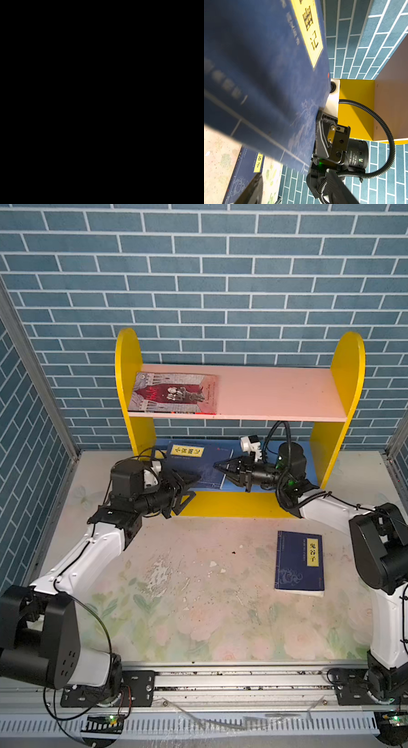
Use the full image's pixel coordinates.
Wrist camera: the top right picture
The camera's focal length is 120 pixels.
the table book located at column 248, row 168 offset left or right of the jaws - 161 mm left
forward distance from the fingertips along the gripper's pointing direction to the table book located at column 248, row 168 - 208 mm
